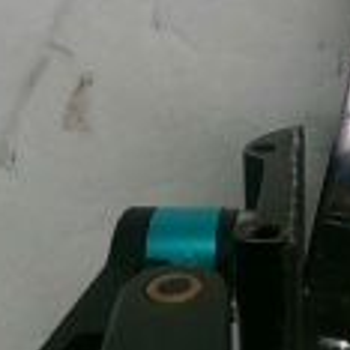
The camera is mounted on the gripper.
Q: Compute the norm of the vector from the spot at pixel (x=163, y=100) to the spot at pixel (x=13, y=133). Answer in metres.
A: 0.029 metres
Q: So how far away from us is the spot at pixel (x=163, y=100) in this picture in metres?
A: 0.119 metres or so.
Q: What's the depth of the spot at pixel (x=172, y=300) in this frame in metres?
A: 0.067 metres.
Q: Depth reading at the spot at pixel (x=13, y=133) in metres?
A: 0.127 metres.
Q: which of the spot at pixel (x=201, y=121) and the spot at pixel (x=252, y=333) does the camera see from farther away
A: Probably the spot at pixel (x=201, y=121).
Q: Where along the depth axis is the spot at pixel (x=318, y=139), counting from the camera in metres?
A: It's 0.112 metres away.
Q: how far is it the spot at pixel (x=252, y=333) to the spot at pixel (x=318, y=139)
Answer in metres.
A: 0.050 metres or so.
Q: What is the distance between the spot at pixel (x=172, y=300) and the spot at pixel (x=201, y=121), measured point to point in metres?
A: They're about 0.056 metres apart.
